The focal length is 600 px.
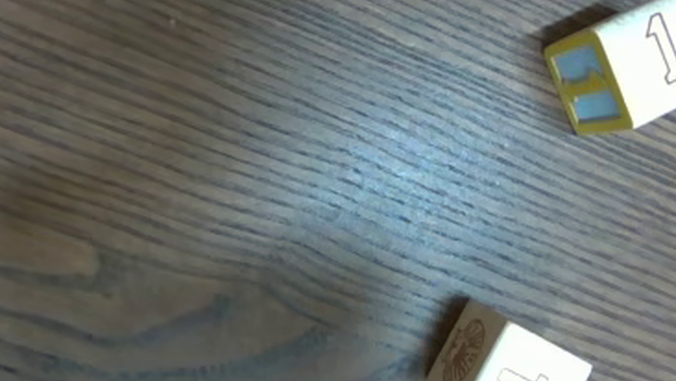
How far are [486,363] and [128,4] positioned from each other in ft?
0.466

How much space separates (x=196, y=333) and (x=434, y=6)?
12.3cm

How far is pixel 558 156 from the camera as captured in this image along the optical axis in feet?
0.637

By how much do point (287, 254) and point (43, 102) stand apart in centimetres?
8.2

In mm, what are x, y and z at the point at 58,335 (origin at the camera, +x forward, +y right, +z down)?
(172, -82, 42)

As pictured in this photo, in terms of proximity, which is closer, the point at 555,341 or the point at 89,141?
the point at 89,141

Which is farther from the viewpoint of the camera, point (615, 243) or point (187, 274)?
point (615, 243)

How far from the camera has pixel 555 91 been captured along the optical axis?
0.634ft

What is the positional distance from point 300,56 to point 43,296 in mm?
103

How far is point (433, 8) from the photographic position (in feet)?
0.612

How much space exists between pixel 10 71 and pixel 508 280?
16.2 centimetres

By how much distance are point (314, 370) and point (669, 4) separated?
146mm

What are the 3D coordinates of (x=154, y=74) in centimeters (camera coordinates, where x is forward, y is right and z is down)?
(17.4, -5.3, -3.3)

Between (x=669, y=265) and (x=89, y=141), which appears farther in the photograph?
(x=669, y=265)

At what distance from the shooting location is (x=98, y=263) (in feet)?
0.569

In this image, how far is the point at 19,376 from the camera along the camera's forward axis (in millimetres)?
171

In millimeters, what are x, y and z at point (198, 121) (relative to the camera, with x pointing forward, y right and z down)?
(177, -41, -20)

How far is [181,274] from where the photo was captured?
0.581ft

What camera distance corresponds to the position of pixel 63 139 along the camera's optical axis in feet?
0.561

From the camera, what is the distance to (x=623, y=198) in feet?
0.649

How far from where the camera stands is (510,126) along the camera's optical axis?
0.628ft
